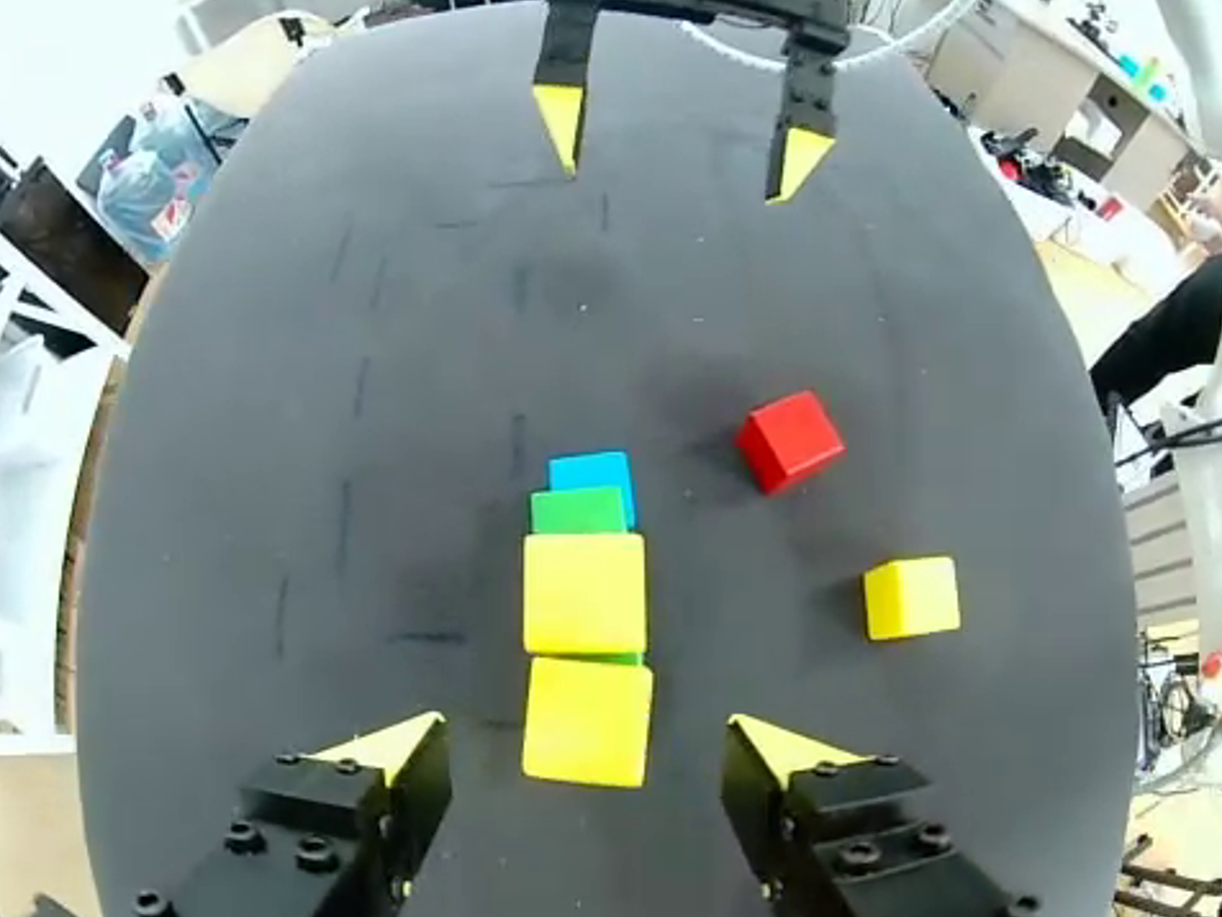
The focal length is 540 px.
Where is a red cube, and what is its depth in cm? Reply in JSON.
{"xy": [791, 437], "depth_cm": 20.8}
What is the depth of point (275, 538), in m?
0.239
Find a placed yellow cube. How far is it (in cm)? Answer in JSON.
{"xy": [910, 597], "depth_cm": 18.8}
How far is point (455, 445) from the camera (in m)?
0.246
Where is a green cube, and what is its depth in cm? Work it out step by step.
Location: (591, 509)
Edge pixels: (532, 509), (622, 509)
Span in pixels = 622 - 532 = 90 px
Actual span ≈ 2.9 cm
Distance from the camera = focal length · actual span / span in pixels = 540 · 2.9 / 90 = 17.4 cm
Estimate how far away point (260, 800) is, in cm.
6.5
